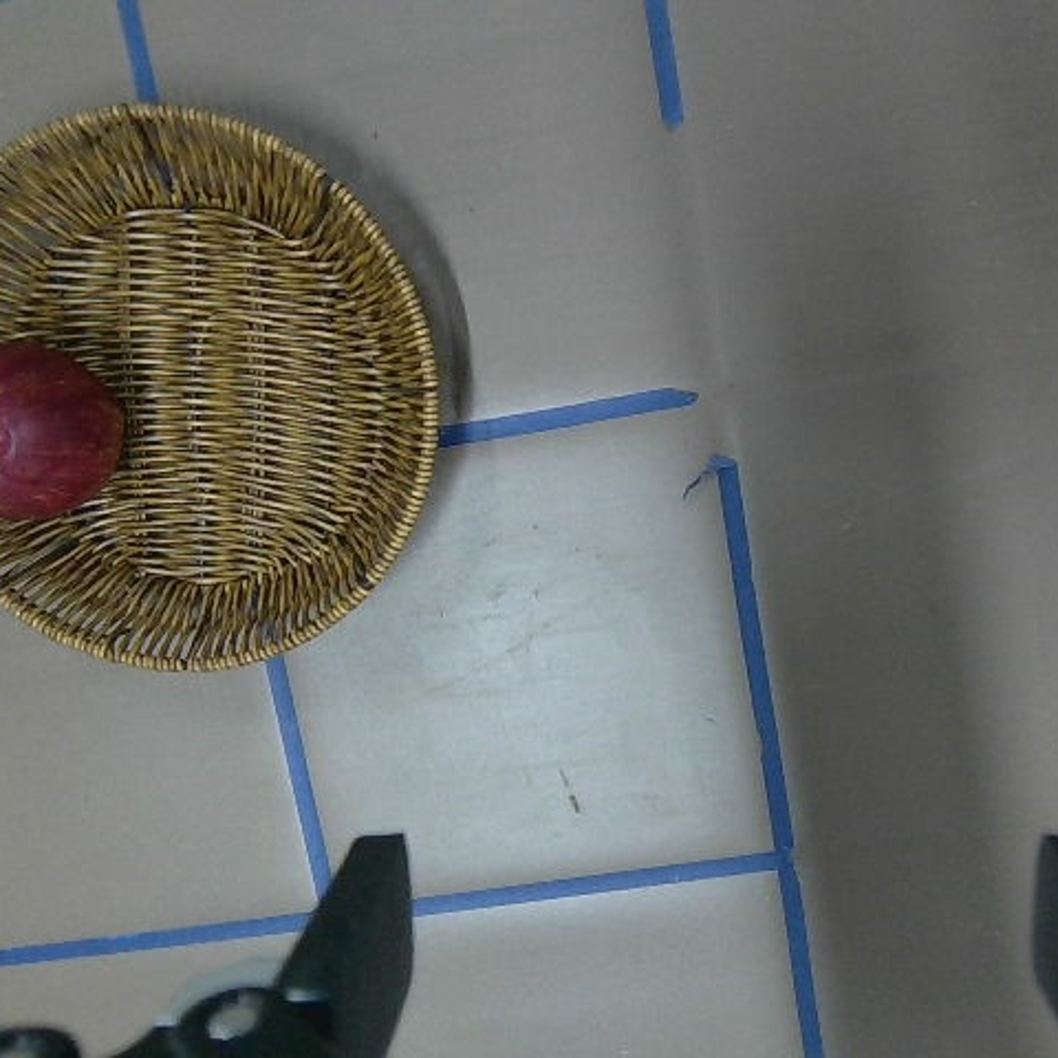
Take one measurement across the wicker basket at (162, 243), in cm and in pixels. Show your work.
Physical span ≈ 24.4 cm
Edges: (171, 109), (171, 668)
Span in pixels = 668 − 109 = 559 px
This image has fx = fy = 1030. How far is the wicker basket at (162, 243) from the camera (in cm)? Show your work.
Depth = focal length × physical span ÷ span in pixels = 1030 × 24.4 ÷ 559 = 45.0 cm
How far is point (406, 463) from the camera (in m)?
0.462
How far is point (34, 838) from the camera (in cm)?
52.6
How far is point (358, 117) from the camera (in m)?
0.465
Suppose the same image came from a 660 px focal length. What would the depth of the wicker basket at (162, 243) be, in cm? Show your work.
Depth = focal length × physical span ÷ span in pixels = 660 × 24.4 ÷ 559 = 28.8 cm
